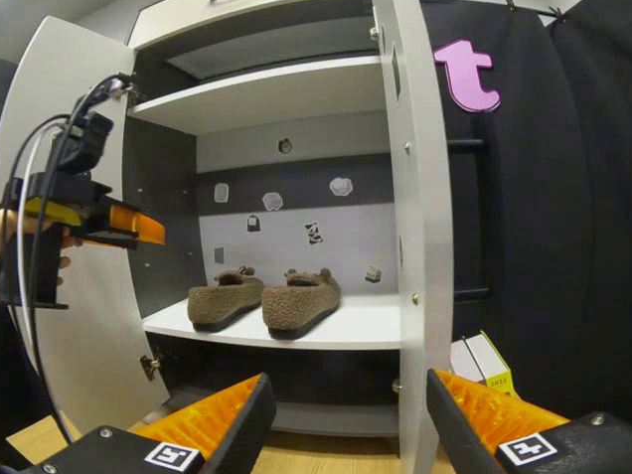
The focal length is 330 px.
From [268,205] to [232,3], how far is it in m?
0.526

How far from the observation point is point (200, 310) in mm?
488

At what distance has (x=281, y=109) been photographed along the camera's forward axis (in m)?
0.634

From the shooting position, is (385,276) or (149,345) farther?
(385,276)

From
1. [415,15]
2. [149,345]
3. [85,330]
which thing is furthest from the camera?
[149,345]

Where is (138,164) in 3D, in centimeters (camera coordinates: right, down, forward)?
(-36.9, -16.4, 56.5)

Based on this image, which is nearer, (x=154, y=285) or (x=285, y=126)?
(x=154, y=285)

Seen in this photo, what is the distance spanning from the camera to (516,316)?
0.785m

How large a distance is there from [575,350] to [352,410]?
0.824 m

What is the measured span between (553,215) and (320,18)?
33.58 inches

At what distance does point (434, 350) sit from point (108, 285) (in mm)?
531

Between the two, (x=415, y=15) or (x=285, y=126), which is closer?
(x=415, y=15)

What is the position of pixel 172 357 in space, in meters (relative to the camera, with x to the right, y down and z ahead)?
(-0.326, 0.305, 0.613)

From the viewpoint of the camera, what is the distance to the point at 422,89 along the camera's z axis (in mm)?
139

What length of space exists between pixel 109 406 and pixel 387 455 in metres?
0.542

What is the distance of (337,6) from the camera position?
44.1 cm

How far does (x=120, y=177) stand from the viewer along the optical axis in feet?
1.664

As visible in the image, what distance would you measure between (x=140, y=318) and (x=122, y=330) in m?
0.056

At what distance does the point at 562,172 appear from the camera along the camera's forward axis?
0.718 meters

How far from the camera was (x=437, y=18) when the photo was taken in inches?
29.36

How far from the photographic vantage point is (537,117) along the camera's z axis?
72.4 cm

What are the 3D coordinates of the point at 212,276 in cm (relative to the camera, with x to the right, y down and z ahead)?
(-27.7, 12.0, 80.5)

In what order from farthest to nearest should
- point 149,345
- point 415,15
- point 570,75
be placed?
point 570,75, point 149,345, point 415,15
